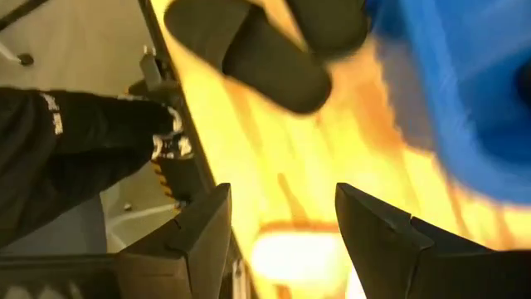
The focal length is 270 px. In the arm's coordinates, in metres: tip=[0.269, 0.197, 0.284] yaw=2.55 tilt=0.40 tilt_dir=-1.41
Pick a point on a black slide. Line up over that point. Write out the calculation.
Black slide: pixel (224, 29)
Spot straight below the gripper: (328, 146)
Offset right in the picture ~ -0.130 m
Offset up in the picture ~ 0.154 m
Picture right, in the arm's axes = (cos(yaw), sin(yaw)) = (cos(2.55), sin(2.55)) = (-0.830, 0.558)
Picture up, in the arm's axes = (-sin(yaw), cos(yaw)) = (-0.558, -0.830)
Move = offset right * picture right + offset up * picture up = -0.130 * (-0.830, 0.558) + 0.154 * (-0.558, -0.830) = (0.022, -0.200) m
Target = tip + move = (0.269, 0.197) + (0.022, -0.200) = (0.291, -0.003) m
Length of the move = sqrt(0.022**2 + (-0.200)**2) = 0.201 m
Lined up already (within 0.02 m)? 0.201 >= 0.02, so no
